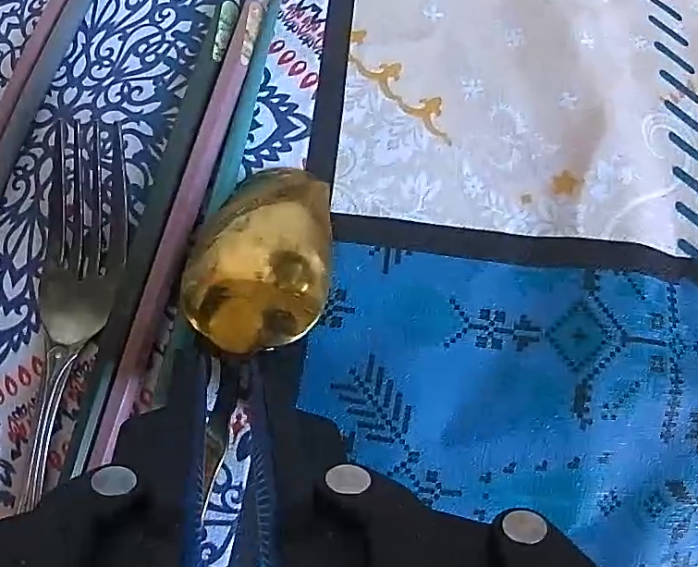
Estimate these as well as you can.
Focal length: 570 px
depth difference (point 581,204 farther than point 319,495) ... 5.5 cm
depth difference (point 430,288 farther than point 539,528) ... 5.8 cm
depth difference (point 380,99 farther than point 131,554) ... 7.8 cm
